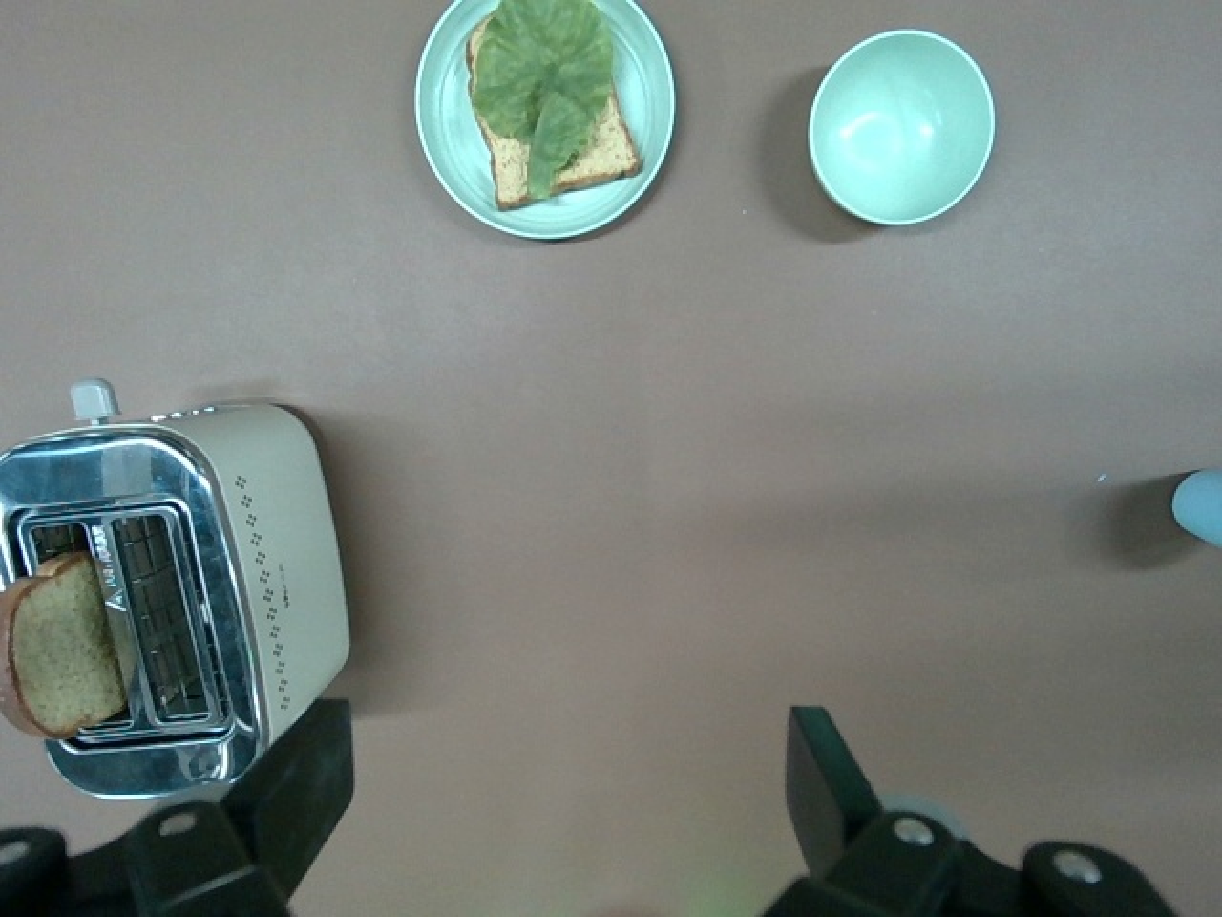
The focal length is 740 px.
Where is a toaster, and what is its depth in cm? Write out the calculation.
Pixel: (197, 507)
Opposite edges: (140, 420), (213, 783)
Apparent size = √((213 − 140)² + (783 − 420)²) = 370 px
Real size ≈ 24.9 cm
Distance = focal length × real size ÷ apparent size = 740 × 24.9 ÷ 370 = 49.8 cm
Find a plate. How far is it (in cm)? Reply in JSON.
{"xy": [451, 142], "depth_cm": 57.7}
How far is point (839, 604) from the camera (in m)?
0.65
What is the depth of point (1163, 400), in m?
0.62
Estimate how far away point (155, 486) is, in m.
0.46
